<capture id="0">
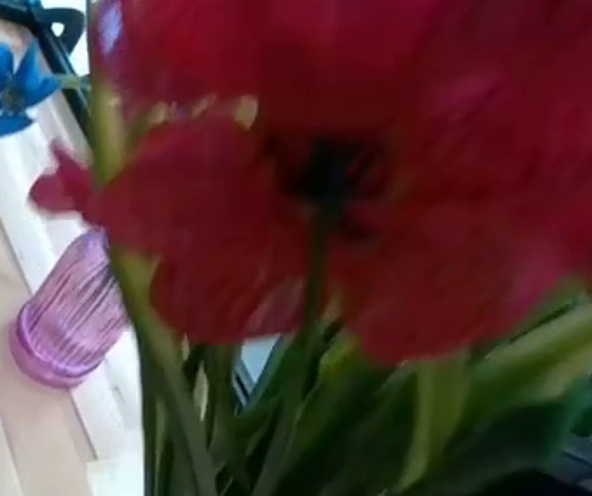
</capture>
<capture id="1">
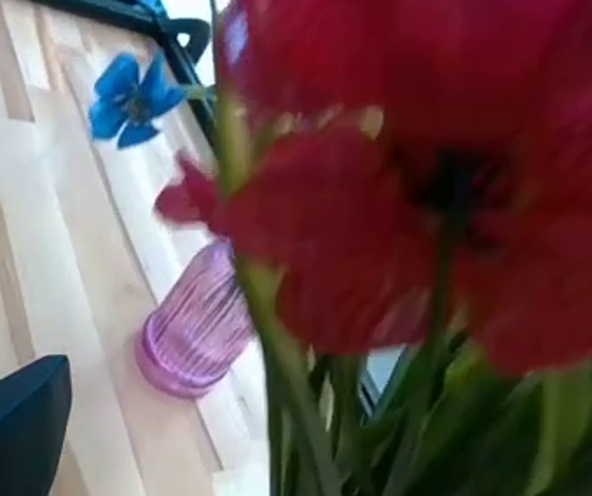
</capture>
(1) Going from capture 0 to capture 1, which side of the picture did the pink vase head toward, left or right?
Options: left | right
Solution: right
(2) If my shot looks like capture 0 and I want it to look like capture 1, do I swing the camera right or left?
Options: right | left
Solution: left
